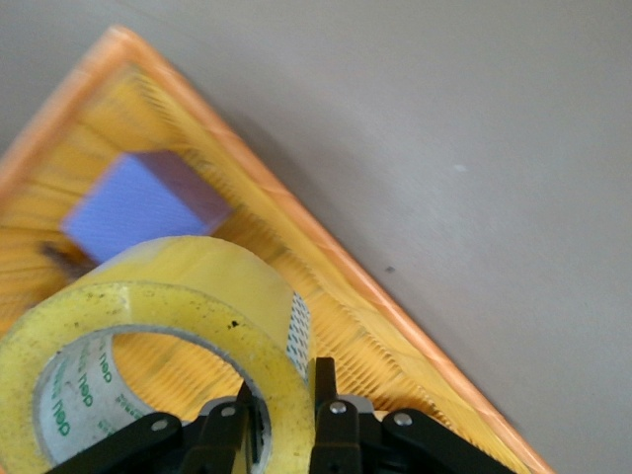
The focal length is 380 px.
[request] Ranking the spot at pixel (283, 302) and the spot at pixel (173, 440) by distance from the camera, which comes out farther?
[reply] I'd go with the spot at pixel (283, 302).
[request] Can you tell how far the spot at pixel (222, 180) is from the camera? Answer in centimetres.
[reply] It's 26.9 centimetres away.
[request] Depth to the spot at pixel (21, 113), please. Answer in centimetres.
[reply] About 27.6 centimetres from the camera.
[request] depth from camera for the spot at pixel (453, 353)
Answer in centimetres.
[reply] It's about 29.9 centimetres away.
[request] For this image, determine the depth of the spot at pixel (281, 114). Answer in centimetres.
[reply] That's 26.9 centimetres.
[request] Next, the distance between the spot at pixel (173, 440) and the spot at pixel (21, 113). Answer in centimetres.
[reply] 28.6 centimetres
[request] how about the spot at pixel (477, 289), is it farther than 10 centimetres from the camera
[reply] yes
